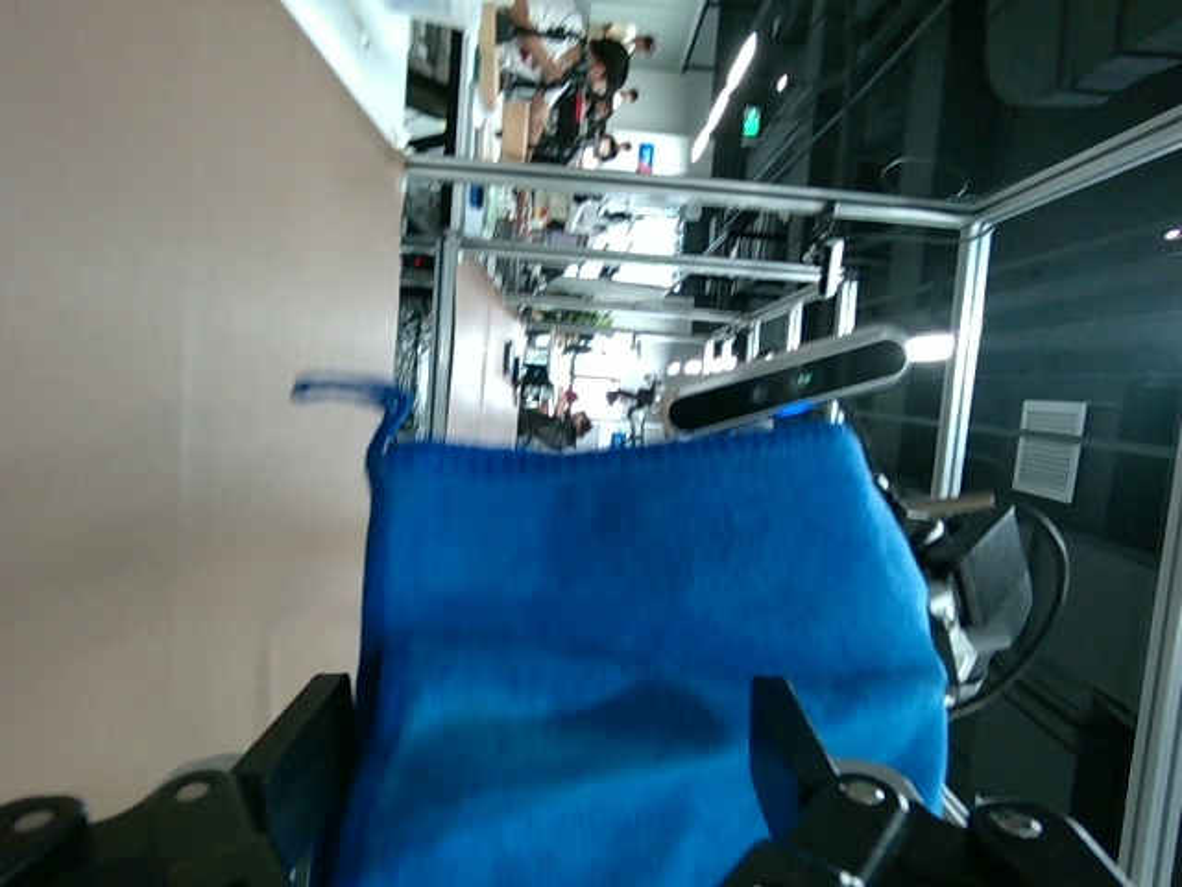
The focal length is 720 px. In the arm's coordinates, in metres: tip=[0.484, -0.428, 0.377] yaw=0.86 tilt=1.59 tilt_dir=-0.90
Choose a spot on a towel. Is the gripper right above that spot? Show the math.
Towel: pixel (628, 647)
Where the gripper would land: (551, 722)
Error right in the picture ≈ 0.017 m
Error up in the picture ≈ -0.005 m (measured in the arm's xy plane; from this camera angle, the point appears above the landing spot)
Picture right, in the arm's axes = (cos(yaw), sin(yaw)) = (cos(0.86), sin(0.86)) = (0.652, 0.758)
Picture up, in the arm's axes = (-sin(yaw), cos(yaw)) = (-0.758, 0.652)
Move = error right * picture right + error up * picture up = 0.017 * (0.652, 0.758) + (-0.005) * (-0.758, 0.652) = (0.015, 0.010) m
New position = tip + move = (0.484, -0.428) + (0.015, 0.010) = (0.499, -0.418) m
Distance to move = sqrt(0.015^2 + 0.010^2) = 0.018 m
Lined up (within 0.02 m)? 0.018 < 0.02, so yes
